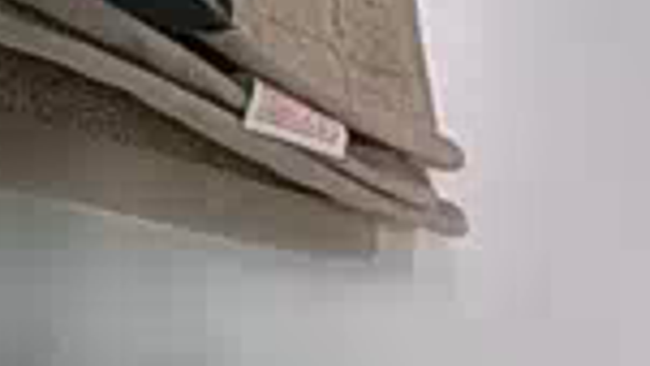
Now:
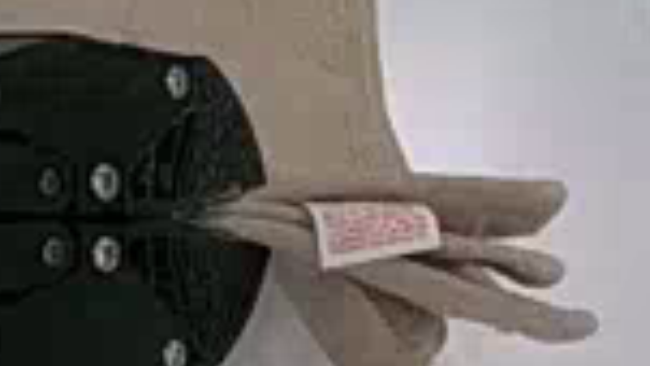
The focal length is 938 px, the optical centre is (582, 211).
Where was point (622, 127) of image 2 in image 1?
[620, 38]
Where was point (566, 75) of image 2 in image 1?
out of view
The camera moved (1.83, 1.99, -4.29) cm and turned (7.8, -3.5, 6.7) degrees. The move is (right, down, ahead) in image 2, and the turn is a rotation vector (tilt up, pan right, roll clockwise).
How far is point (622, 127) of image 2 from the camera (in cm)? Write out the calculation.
In image 1: (620, 38)
Lens distortion: small
Corrected for the turn = (620, 38) rotated by (-7.8, 3.5, -6.7) degrees = (664, 160)
Parallax in x = 664 - 622 = 42 px
Pixels from centre = 664 - 582 = 82 px
Depth = (focal length * move right - pixels from centre * move ahead) / parallax = (938 * 1.83 - 82 * (-4.29)) / 42 = (1716.54 - (-351.78)) / 42 = 2068.32 / 42 = 49.2 cm
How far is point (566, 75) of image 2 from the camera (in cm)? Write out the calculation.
In image 1: out of view, so can't triangulate
Estimated depth ~ 48.7 cm
